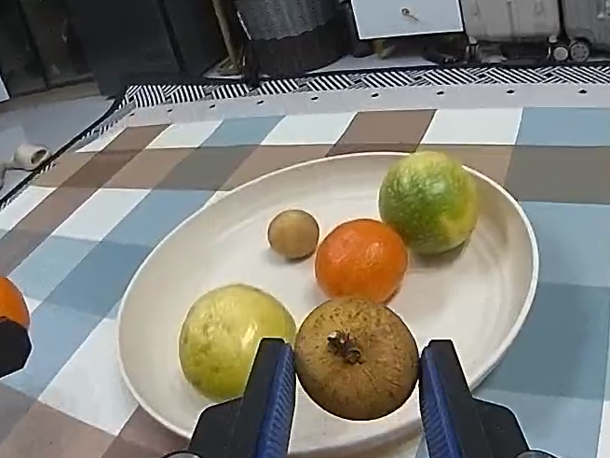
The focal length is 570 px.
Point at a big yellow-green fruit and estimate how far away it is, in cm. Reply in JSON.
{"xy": [226, 322], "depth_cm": 21.7}
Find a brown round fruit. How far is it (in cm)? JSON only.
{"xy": [356, 351], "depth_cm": 12.1}
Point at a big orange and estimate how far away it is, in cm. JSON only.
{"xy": [361, 258], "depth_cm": 26.2}
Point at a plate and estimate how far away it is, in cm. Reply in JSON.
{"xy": [469, 297], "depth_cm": 26.9}
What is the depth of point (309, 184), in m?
0.359
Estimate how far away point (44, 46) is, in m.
2.535
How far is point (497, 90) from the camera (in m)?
1.595
